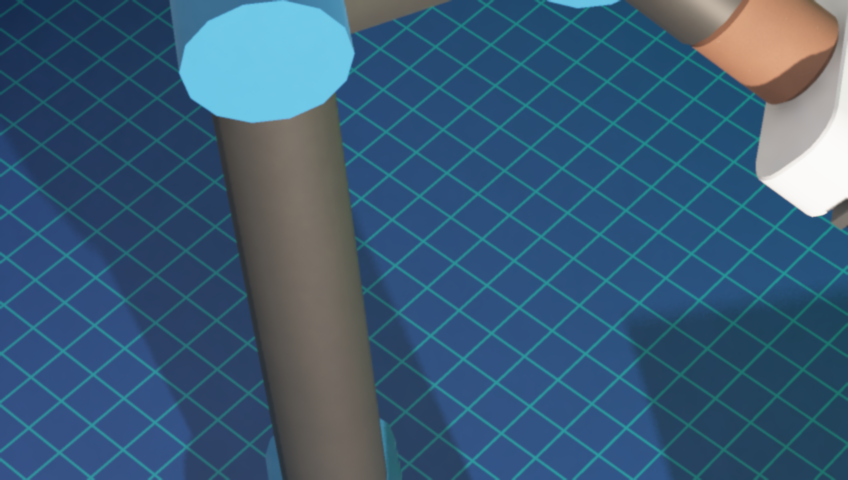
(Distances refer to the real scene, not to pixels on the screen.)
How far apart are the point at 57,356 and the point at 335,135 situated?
435 millimetres

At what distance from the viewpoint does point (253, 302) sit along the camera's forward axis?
0.988 meters

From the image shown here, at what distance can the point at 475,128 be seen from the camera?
1.416 metres

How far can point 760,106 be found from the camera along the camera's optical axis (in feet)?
4.689

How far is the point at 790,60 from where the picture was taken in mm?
985

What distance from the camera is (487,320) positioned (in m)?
1.331

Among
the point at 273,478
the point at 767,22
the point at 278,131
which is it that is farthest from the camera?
the point at 273,478

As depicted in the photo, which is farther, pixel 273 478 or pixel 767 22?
pixel 273 478

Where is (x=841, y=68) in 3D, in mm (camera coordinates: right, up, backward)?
(161, 66, -981)

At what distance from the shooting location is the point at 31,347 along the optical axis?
51.82 inches

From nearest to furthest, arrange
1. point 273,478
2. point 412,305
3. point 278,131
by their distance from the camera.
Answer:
point 278,131 < point 273,478 < point 412,305

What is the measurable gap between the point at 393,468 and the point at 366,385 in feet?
0.305

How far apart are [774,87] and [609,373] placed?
0.345 m

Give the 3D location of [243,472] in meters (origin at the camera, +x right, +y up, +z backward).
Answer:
(-0.090, -0.116, -1.269)

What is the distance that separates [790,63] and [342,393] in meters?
0.222

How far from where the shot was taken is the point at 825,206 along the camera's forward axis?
98.1 centimetres

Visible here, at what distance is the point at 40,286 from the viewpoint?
1342 mm

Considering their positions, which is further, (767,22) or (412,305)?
(412,305)

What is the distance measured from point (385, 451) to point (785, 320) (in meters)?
0.300

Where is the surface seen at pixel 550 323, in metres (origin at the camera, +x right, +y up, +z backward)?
(0.066, -0.044, -1.330)

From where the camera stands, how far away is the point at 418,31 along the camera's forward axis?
1.463m

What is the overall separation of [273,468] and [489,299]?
0.810ft
